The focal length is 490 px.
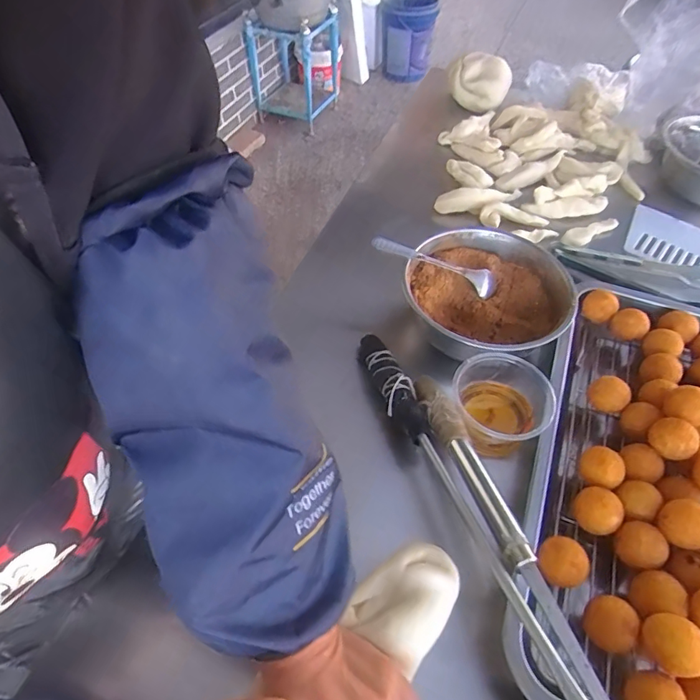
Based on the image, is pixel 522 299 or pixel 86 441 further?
pixel 522 299

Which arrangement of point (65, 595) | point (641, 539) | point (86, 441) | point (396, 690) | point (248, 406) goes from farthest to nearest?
1. point (641, 539)
2. point (65, 595)
3. point (396, 690)
4. point (86, 441)
5. point (248, 406)

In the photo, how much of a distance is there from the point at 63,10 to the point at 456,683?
54.5 cm

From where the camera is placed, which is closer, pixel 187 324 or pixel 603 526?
pixel 187 324

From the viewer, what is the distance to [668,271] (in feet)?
2.072

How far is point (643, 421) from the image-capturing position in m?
0.457

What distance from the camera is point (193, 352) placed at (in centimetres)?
20.3

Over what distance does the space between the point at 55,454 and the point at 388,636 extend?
247mm

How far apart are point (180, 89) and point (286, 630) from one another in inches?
10.90

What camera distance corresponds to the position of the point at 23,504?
0.217 m

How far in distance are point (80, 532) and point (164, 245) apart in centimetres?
18.5

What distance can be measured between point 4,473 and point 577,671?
12.92 inches

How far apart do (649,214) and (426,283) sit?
0.455 metres

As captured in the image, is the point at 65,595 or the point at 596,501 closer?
the point at 65,595

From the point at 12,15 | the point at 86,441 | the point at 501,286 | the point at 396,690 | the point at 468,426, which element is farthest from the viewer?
the point at 501,286

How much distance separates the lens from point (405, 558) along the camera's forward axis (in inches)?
14.67

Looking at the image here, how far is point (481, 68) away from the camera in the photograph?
92.5 centimetres

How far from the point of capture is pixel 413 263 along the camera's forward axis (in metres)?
0.546

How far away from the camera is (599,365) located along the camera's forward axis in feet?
1.923

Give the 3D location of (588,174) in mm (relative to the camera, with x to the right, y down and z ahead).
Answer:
(366, -269, 750)

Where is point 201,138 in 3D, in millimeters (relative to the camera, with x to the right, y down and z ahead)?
(-58, -83, 192)

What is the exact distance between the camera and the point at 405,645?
0.333 m

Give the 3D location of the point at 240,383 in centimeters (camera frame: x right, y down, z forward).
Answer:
(-4.8, 1.5, 21.5)
